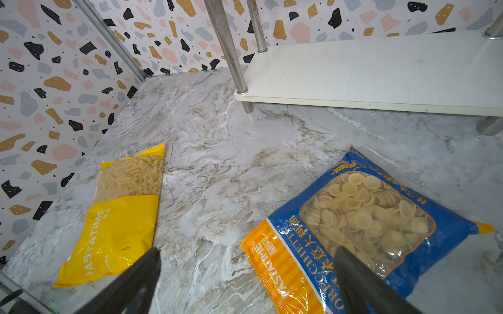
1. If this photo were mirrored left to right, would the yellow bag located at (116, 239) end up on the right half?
yes
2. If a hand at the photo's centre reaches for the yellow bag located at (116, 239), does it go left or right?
left
